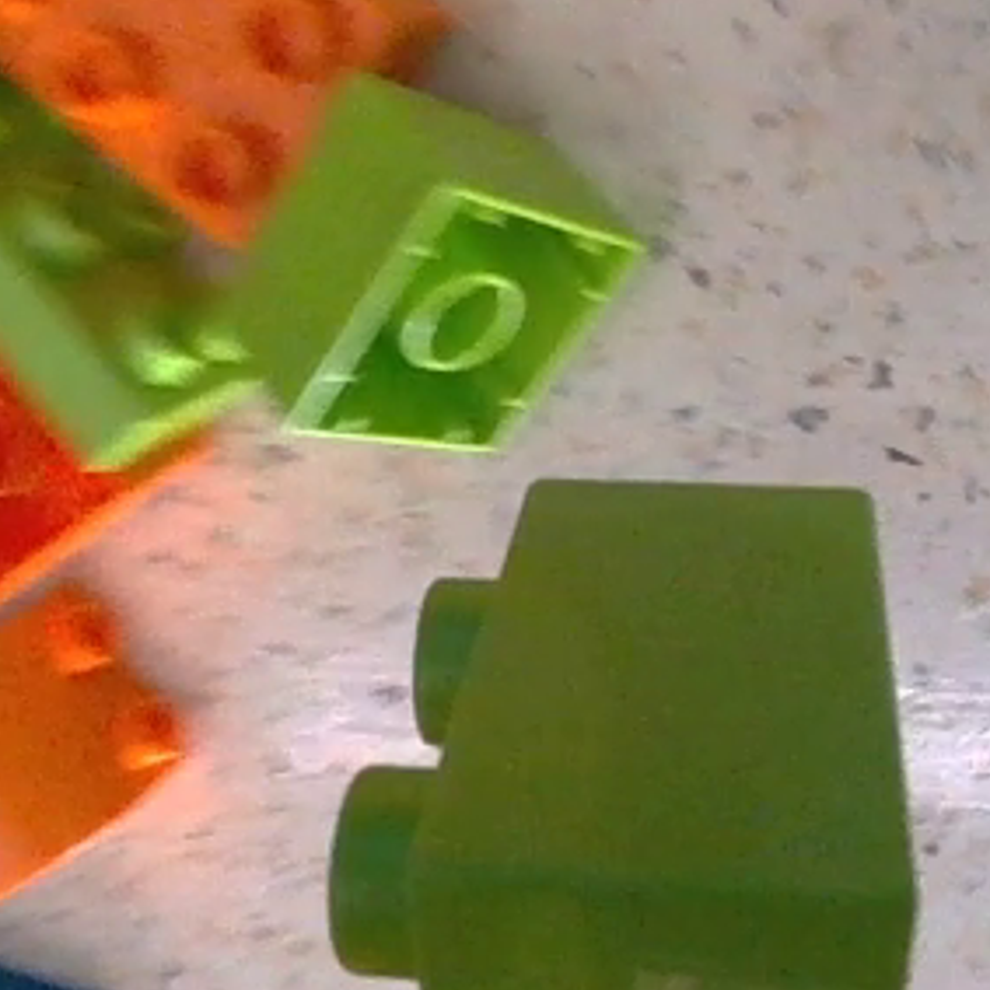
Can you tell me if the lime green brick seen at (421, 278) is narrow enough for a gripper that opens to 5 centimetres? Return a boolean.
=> True
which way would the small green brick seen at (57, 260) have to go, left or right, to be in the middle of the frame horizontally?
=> Right
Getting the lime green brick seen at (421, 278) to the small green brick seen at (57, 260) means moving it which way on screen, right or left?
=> Left
